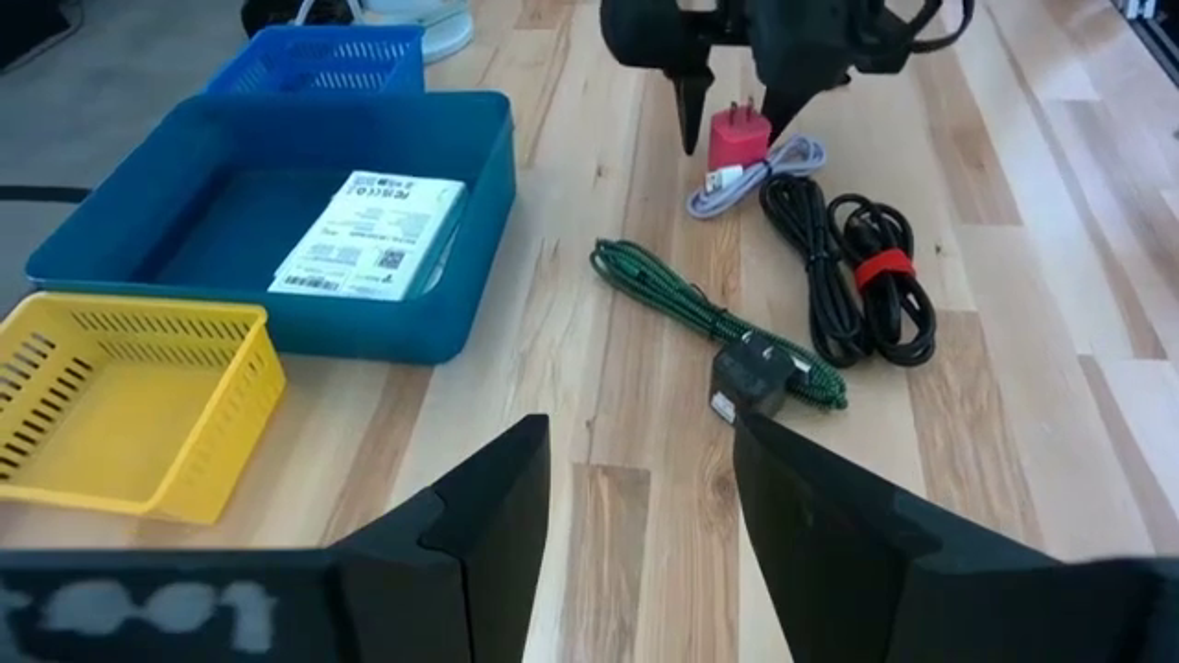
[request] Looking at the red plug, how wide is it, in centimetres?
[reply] 3.9 centimetres
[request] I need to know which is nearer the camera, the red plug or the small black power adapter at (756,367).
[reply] the small black power adapter
